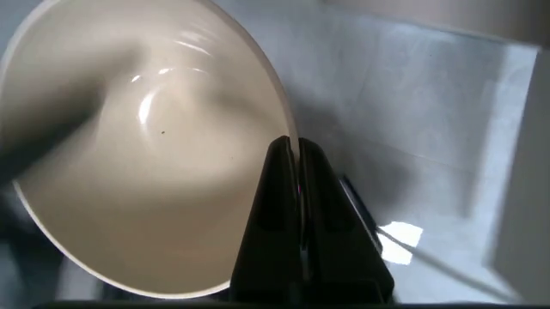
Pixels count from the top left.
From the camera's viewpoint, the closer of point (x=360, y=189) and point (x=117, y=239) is point (x=117, y=239).
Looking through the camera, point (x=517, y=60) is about 58 centimetres away.
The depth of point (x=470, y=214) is 64 centimetres.
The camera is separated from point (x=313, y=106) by 70 centimetres.
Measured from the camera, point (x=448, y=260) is 66 centimetres away.
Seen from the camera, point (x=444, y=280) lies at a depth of 67 centimetres.
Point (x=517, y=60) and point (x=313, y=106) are 43 centimetres apart.
